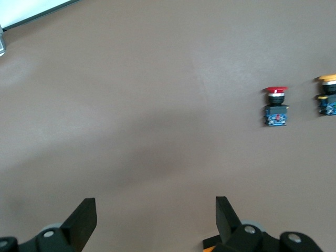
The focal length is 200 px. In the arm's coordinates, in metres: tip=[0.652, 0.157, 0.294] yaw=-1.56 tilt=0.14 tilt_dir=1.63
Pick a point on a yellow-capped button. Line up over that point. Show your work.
Yellow-capped button: at (326, 100)
Where the gripper would land: (181, 137)
Gap right in the image ≈ 0.280 m
Gap up in the image ≈ 0.078 m
Image right, in the arm's axes = (cos(yaw), sin(yaw)) = (cos(-1.56), sin(-1.56)) = (0.011, -1.000)
Image up, in the arm's axes = (-sin(yaw), cos(yaw)) = (1.000, 0.011)
Move = gap right × image right + gap up × image up = 0.280 × (0.011, -1.000) + 0.078 × (1.000, 0.011) = (0.081, -0.279) m
Target = tip + move = (0.652, 0.157) + (0.081, -0.279) = (0.733, -0.122) m
Length of the move = √(0.081² + (-0.279)²) = 0.291 m
Already lined up (within 0.02 m)? 0.291 ≥ 0.02, so no
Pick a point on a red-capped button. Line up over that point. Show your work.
Red-capped button: at (274, 106)
Where the gripper would land: (181, 137)
Gap right in the image ≈ 0.186 m
Gap up in the image ≈ 0.067 m
Image right, in the arm's axes = (cos(yaw), sin(yaw)) = (cos(-1.56), sin(-1.56)) = (0.011, -1.000)
Image up, in the arm's axes = (-sin(yaw), cos(yaw)) = (1.000, 0.011)
Move = gap right × image right + gap up × image up = 0.186 × (0.011, -1.000) + 0.067 × (1.000, 0.011) = (0.069, -0.185) m
Target = tip + move = (0.652, 0.157) + (0.069, -0.185) = (0.721, -0.028) m
Length of the move = √(0.069² + (-0.185)²) = 0.197 m
Already lined up (within 0.02 m)? 0.197 ≥ 0.02, so no
